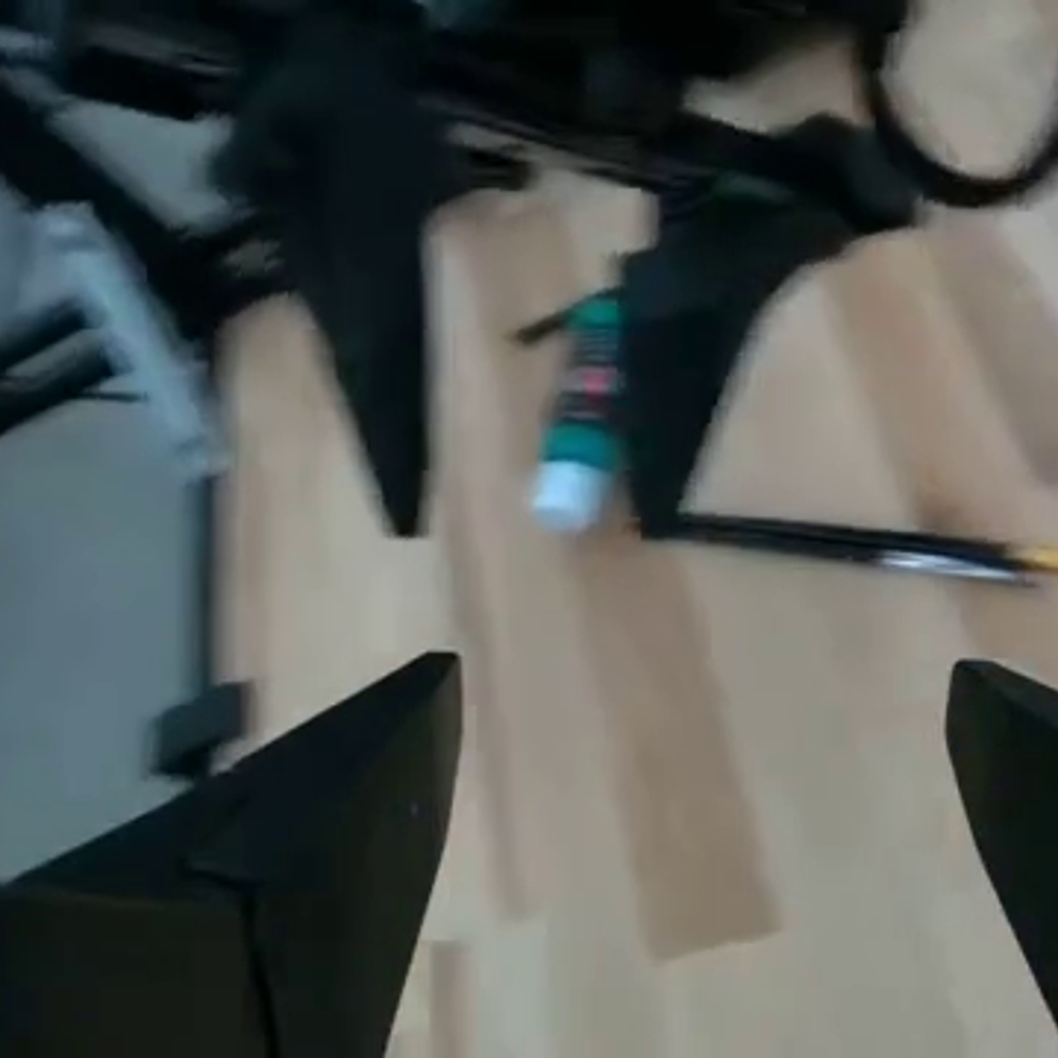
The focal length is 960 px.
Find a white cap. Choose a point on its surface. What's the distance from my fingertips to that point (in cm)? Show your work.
Where the fingertips would meet: pixel (710, 696), depth ~ 10.9 cm
White cap: pixel (568, 483), depth ~ 38.6 cm
Forward = object depth - fingertip depth = 38.6 - 10.9 = 27.7 cm
Right of the fingertips ~ -3.1 cm
Down from the fingertips ~ -3.9 cm
Distance = sqrt(forward**2 + right**2 + down**2) = sqrt(27.7**2 + (-3.1)**2 + (-3.9)**2) = 28.1 cm
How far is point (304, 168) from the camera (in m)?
0.16
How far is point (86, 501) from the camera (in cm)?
194.2
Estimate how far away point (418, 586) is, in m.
0.43
